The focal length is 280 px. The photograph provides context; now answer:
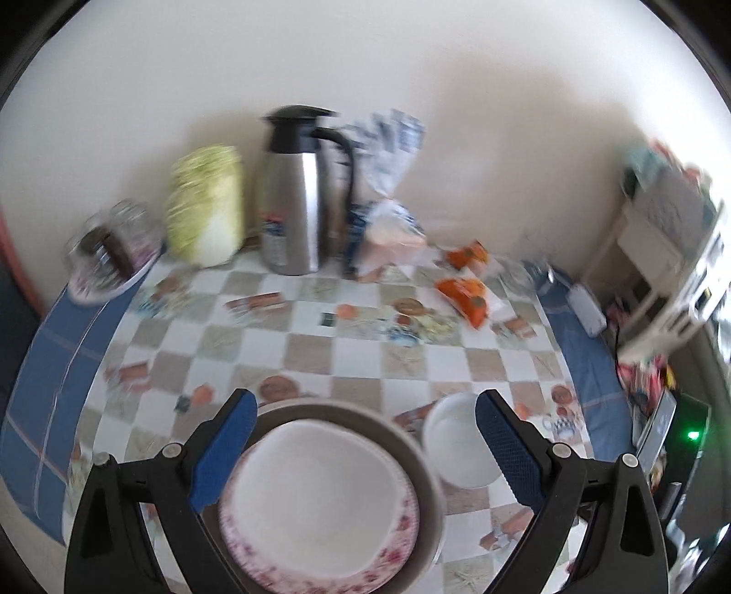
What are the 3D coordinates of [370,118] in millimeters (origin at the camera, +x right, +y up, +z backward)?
(9, 285, -337)

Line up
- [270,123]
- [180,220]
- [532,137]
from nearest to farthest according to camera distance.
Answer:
[270,123], [180,220], [532,137]

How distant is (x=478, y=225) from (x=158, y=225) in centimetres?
73.0

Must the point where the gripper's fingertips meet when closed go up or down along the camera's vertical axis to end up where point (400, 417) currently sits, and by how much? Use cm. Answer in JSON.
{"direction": "down", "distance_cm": 9.6}

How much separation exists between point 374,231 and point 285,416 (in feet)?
0.94

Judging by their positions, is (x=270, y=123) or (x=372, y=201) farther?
(x=372, y=201)

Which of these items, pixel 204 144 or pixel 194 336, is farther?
pixel 204 144

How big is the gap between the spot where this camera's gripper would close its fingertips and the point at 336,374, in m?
0.24

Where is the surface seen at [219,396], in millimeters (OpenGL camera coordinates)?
(-184, -106, -314)

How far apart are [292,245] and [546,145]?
1.757 ft

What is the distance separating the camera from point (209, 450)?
0.216 ft

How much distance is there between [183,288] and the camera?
41.8cm

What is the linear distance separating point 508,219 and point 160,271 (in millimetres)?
734

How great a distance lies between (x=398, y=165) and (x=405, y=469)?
1.237 ft

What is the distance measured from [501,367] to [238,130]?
2.023 feet

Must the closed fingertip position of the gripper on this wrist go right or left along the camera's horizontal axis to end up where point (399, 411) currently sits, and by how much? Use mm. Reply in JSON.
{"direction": "right", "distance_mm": 44}

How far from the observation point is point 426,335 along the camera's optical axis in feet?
1.39

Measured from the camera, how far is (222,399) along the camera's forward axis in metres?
0.31

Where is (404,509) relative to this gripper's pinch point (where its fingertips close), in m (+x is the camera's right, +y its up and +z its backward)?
(0.038, -0.151, -0.087)

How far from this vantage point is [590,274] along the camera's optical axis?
590 millimetres

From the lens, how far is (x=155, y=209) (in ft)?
1.61

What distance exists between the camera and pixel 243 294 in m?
0.43

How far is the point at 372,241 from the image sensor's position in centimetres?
40.4

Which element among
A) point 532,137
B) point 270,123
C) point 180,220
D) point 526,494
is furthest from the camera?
point 532,137

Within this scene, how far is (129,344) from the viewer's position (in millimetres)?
328

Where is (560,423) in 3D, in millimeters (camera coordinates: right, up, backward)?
(311, -174, -338)
